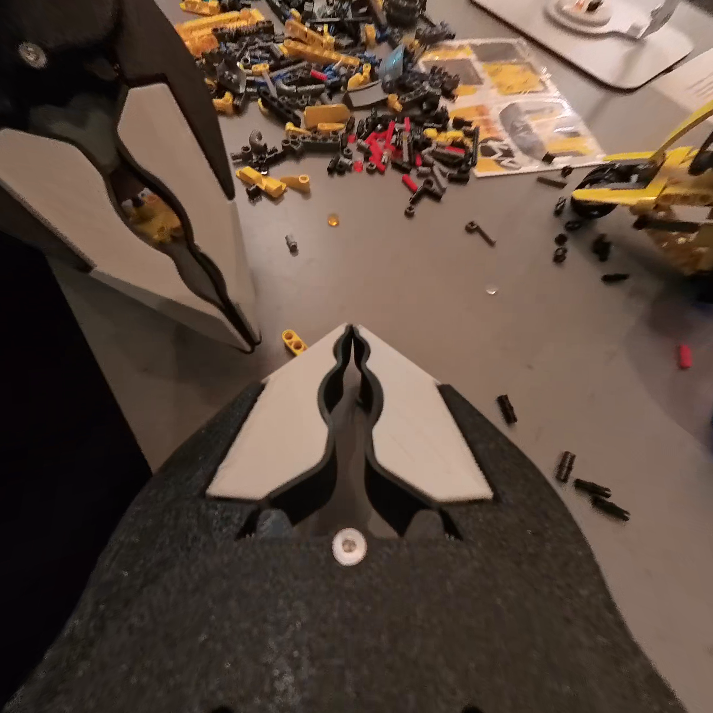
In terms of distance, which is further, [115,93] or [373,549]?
[115,93]

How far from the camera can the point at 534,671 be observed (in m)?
0.039

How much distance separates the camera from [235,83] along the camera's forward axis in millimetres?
236

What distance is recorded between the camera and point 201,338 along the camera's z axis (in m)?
0.173

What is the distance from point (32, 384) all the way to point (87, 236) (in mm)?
107

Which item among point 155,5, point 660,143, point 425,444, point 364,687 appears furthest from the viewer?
point 660,143

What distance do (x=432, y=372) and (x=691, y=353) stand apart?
0.572ft

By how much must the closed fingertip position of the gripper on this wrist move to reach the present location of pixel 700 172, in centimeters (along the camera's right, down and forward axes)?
(18.7, -8.6, 1.0)

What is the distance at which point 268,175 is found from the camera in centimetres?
22.3

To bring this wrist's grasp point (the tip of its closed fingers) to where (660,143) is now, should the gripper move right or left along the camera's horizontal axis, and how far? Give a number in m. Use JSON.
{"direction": "right", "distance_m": 0.277}

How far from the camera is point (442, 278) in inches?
7.93

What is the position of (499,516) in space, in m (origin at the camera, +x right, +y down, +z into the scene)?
(0.029, 0.032, 0.061)

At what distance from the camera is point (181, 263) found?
19.1cm

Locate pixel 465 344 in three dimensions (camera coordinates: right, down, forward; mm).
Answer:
(67, -8, 185)

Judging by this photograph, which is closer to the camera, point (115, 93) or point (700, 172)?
point (115, 93)

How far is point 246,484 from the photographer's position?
6.6 centimetres

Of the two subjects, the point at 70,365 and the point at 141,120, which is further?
the point at 70,365

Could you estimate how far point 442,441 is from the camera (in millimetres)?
77

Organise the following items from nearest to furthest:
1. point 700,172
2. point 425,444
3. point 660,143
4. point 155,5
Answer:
point 425,444, point 155,5, point 700,172, point 660,143

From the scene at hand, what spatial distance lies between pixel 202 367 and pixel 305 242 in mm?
105

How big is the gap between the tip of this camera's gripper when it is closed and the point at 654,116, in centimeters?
38.4

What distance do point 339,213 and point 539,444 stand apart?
0.196m

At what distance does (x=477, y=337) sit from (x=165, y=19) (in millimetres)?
196

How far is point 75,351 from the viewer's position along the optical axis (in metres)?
0.169

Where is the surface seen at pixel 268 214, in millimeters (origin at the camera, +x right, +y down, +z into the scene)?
(-62, -99, 209)

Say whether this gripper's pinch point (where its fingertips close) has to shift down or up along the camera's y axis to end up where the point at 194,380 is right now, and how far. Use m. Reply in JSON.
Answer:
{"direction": "down", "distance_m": 0.027}

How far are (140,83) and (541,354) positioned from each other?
0.228 meters
